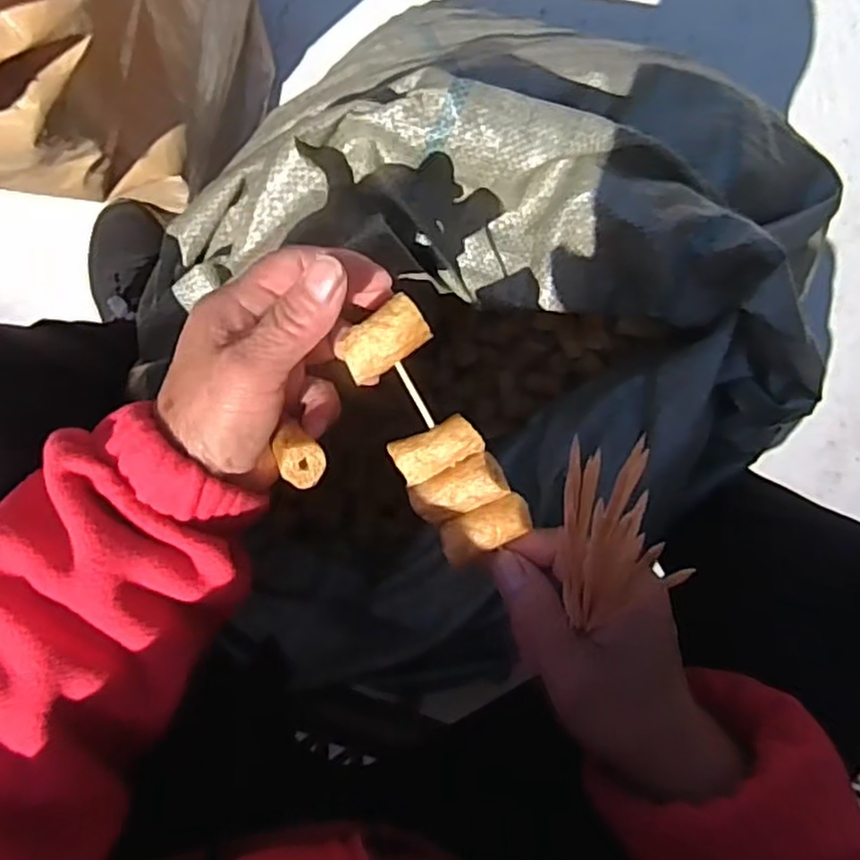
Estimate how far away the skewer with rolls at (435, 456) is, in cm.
30.4
